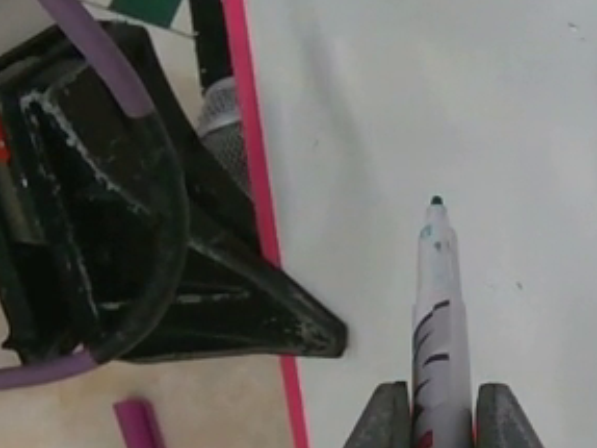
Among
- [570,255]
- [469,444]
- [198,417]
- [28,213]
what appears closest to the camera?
[469,444]

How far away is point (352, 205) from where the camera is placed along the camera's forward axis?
0.894 ft

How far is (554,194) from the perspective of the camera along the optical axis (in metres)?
0.25

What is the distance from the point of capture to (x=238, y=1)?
0.828ft

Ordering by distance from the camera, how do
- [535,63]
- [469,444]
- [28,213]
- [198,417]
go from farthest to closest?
1. [198,417]
2. [28,213]
3. [535,63]
4. [469,444]

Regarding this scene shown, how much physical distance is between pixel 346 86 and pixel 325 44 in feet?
0.04

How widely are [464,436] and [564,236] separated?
155mm

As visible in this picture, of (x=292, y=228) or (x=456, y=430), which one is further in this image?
(x=292, y=228)

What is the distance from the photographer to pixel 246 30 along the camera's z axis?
0.839ft

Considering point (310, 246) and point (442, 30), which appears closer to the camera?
point (442, 30)

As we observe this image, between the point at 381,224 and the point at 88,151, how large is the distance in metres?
0.09

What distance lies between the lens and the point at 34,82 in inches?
10.65

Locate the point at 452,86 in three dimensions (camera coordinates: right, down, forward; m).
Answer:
(0.042, -0.037, 0.240)

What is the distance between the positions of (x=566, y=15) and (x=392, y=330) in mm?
119

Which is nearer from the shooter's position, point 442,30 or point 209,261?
point 442,30

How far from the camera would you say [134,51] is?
29.8 cm

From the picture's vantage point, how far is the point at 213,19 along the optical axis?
43.2 centimetres

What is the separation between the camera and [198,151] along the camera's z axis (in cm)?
31.1

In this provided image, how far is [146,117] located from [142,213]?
6.7 centimetres

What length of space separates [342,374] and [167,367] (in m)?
0.14

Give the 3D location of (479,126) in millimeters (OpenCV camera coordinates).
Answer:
(50, -27, 243)

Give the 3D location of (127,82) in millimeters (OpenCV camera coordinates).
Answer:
(-37, -31, 214)

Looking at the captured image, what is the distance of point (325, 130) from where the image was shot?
0.859 feet
